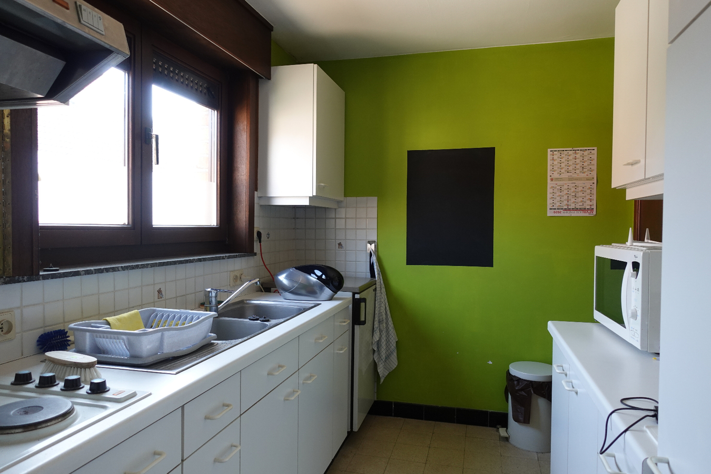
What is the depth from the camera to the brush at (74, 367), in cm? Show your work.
Opposite edges: (41, 369), (101, 376)
Physical size across the line of sight ≈ 15.1 cm
Size in the image = sqrt((101 - 41)^2 + (376 - 369)^2) = 60 px
Focal length ≈ 470 px
Distance from the camera = focal length * physical size / size in the image = 470 * 15.1 / 60 = 118.3 cm
